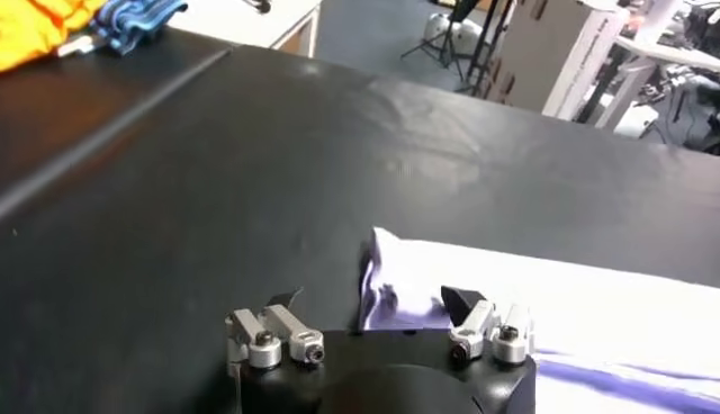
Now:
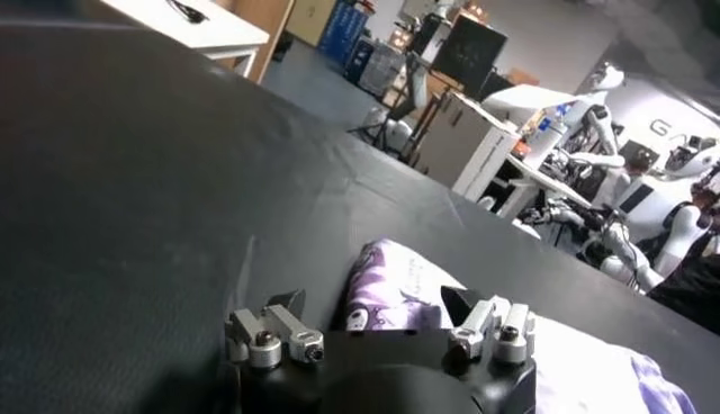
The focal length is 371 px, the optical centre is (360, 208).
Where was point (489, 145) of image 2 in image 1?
[590, 35]
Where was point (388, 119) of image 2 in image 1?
[452, 24]
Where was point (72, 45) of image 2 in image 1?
[199, 101]
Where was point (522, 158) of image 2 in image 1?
[633, 34]
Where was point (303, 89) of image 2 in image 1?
[353, 17]
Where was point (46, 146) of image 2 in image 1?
[243, 226]
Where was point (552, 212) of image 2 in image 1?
[675, 82]
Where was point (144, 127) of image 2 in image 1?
[291, 171]
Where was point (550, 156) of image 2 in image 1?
[665, 13]
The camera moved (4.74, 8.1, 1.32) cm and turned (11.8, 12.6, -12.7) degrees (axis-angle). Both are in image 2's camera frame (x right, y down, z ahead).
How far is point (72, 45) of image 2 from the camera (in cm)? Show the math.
In image 1: (199, 101)
Lens distortion: small
Without the rotation = (199, 101) rotated by (-11.8, -12.6, 12.7) degrees = (125, 128)
Disparity in y = 128 − 45 = 83 px
Pixels from centre = 128 − 208 = -80 px
Depth = (focal length × move down − pixels from centre × move ahead) / disparity = (371 × 8.1 − (-80) × 1.32) / 83 = (3005.1 − (-105.6)) / 83 = 3110.7 / 83 = 37.5 cm
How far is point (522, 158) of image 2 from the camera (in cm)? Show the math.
In image 1: (633, 34)
Lens distortion: small
Without the rotation = (633, 34) rotated by (-11.8, -12.6, 12.7) degrees = (531, 179)
Disparity in y = 179 − 158 = 21 px
Pixels from centre = 179 − 208 = -29 px
Depth = (focal length × move down − pixels from centre × move ahead) / disparity = (371 × 8.1 − (-29) × 1.32) / 21 = (3005.1 − (-38.28)) / 21 = 3043.38 / 21 = 144.9 cm
